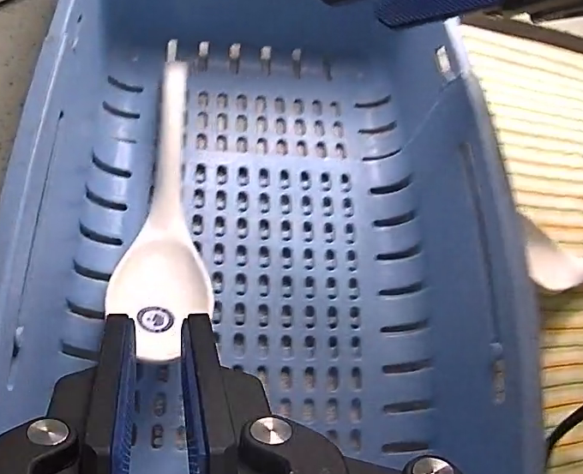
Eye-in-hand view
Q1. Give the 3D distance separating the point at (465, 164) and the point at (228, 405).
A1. approx. 15.5cm

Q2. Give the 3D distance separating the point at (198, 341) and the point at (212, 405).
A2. approx. 2.3cm

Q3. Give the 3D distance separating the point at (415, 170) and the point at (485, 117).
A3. approx. 5.7cm

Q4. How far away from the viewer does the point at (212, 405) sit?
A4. approx. 9.0cm

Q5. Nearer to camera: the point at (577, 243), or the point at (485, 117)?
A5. the point at (485, 117)

